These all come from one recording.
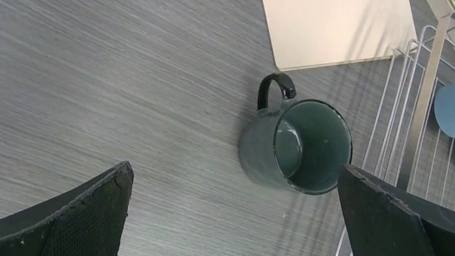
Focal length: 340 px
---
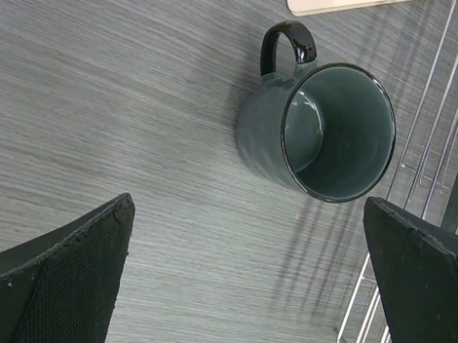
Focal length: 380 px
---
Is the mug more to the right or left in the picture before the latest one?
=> right
